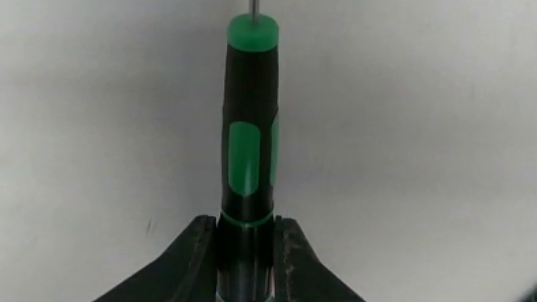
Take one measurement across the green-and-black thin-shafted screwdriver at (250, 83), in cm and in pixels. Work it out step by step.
Physical size ≈ 1.2 cm
Opposite edges: (224, 83), (277, 85)
Size in the image = √((277 - 224)² + (85 - 83)²) = 53 px
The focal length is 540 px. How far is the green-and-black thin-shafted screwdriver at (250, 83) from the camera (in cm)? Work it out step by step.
Depth = focal length × physical size / size in the image = 540 × 1.2 / 53 = 12.2 cm
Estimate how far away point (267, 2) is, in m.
0.127
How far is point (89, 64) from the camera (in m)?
0.135
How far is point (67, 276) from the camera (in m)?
0.182
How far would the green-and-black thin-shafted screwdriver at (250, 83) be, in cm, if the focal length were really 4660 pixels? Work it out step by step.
Depth = focal length × physical size / size in the image = 4660 × 1.2 / 53 = 105.5 cm
